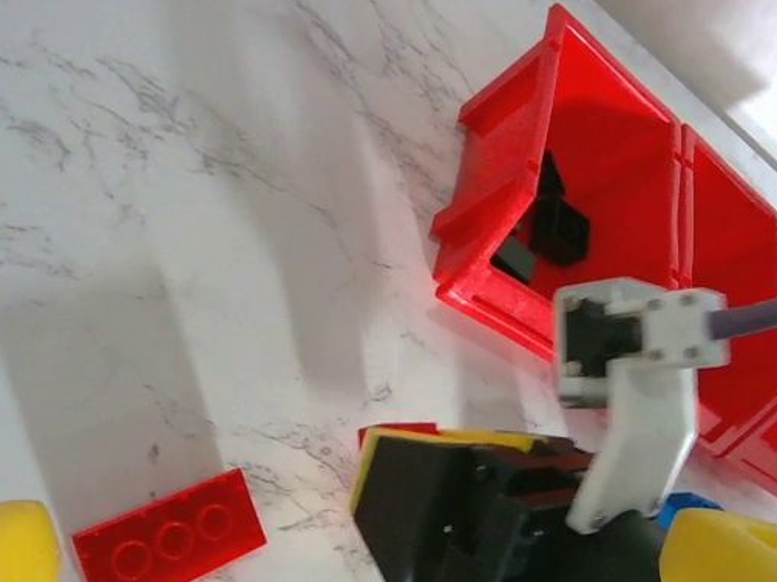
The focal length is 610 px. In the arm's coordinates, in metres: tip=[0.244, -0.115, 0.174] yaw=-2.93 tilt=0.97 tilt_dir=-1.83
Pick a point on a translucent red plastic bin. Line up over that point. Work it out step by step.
Translucent red plastic bin: pixel (680, 223)
Where the gripper would land: (135, 534)
Offset right in the image ≈ 0.272 m
Offset up in the image ≈ 0.176 m
Image right, in the arm's axes = (cos(yaw), sin(yaw)) = (cos(-2.93), sin(-2.93)) = (-0.978, -0.210)
Image up, in the arm's axes = (-sin(yaw), cos(yaw)) = (0.210, -0.978)
Move = offset right × image right + offset up × image up = 0.272 × (-0.978, -0.210) + 0.176 × (0.210, -0.978) = (-0.229, -0.229) m
New position = tip + move = (0.244, -0.115) + (-0.229, -0.229) = (0.015, -0.344) m
Length of the move = √((-0.229)² + (-0.229)²) = 0.324 m
Lined up already (within 0.02 m)? 0.324 ≥ 0.02, so no
